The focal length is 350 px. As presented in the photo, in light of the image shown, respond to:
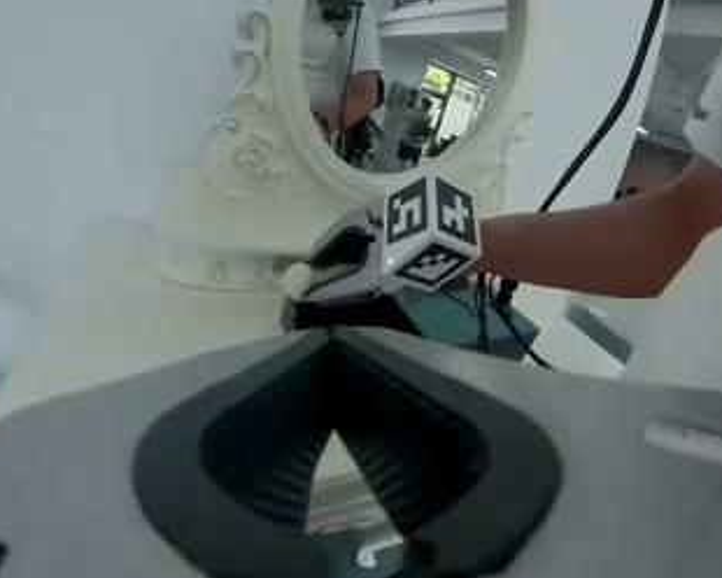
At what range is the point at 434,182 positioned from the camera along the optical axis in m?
0.298

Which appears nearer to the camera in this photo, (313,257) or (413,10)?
(313,257)

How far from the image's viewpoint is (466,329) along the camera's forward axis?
0.579 meters

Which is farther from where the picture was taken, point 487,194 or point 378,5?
point 487,194

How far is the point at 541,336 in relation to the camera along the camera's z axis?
0.793m

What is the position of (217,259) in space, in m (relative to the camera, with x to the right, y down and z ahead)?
(-0.214, -0.036, 0.507)

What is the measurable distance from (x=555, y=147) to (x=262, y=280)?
0.859 m

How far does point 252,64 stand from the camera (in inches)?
18.03

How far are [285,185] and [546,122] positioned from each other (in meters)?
0.715

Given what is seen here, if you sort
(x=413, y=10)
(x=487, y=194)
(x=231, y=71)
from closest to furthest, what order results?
(x=231, y=71) < (x=413, y=10) < (x=487, y=194)

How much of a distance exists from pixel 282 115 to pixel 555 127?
756 mm

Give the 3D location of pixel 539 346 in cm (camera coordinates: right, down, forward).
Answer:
(37.7, 13.6, 75.5)

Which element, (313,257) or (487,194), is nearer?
(313,257)

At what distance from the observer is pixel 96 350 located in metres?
0.371

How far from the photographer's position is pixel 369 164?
0.704 metres

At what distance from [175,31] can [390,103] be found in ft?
1.470

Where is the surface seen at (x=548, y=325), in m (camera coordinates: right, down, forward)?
(0.456, 0.107, 0.858)

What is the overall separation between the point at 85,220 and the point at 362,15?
2.284 feet

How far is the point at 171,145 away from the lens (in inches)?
21.21

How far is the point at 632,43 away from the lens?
792mm

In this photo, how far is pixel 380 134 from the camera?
2.250 feet

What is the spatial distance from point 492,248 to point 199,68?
0.537 metres

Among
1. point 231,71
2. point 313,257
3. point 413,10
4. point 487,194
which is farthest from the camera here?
point 487,194
